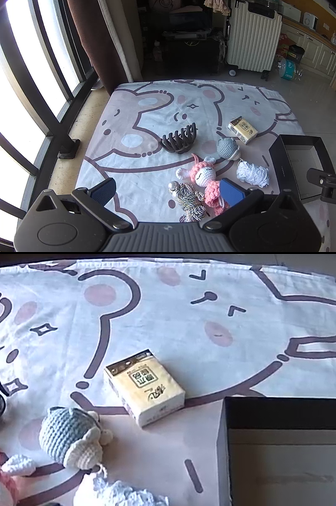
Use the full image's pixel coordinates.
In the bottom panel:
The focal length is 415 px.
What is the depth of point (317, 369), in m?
0.479
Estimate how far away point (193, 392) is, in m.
0.444
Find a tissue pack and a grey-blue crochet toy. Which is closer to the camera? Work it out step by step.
Tissue pack: at (144, 386), depth ≈ 41.2 cm
Grey-blue crochet toy: at (72, 436), depth ≈ 34.7 cm
Depths: 34.7 < 41.2
Closer: grey-blue crochet toy
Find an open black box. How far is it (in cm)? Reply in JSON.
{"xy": [330, 415], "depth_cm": 37.4}
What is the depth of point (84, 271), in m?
0.578
